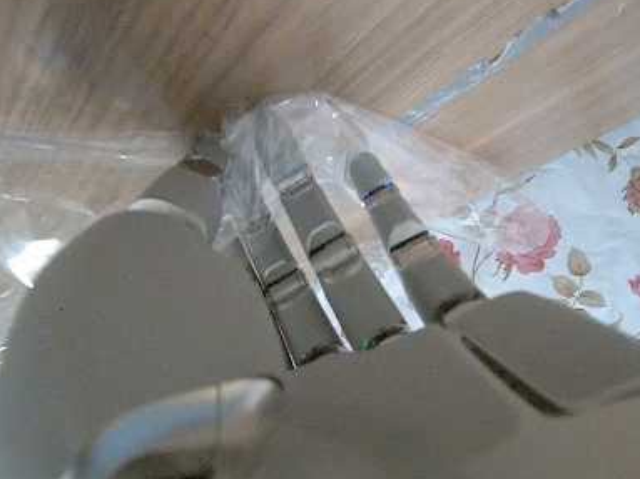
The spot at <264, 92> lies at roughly 0.131m from the camera.
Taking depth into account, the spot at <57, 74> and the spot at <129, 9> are 0.027m apart.
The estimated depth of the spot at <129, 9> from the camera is 0.088m.
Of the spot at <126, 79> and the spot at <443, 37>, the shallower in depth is the spot at <126, 79>.
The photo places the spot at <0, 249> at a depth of 0.136m.
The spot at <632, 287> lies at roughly 0.381m from the camera.
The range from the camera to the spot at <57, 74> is 0.093m.
